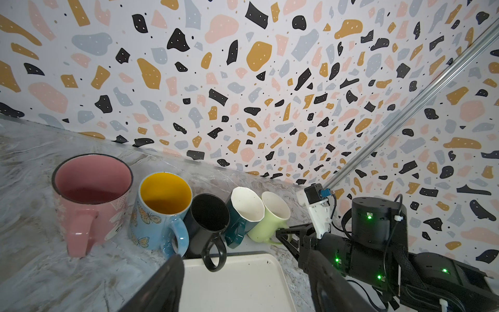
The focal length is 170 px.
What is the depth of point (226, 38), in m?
0.383
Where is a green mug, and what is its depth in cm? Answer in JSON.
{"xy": [274, 220], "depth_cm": 39.7}
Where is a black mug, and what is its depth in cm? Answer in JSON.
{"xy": [207, 217], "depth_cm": 38.0}
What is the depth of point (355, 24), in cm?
43.6
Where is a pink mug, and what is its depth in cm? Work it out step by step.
Position in the image: (92, 179)
Endpoints: (88, 154), (101, 243)
Size in the image = sqrt((101 - 88)^2 + (243 - 154)^2) = 90 px
Real size: about 13.6 cm
Depth = focal length * real size / size in the image = 170 * 13.6 / 90 = 25.7 cm
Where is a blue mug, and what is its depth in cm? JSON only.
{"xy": [163, 200], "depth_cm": 33.8}
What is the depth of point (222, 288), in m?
0.343
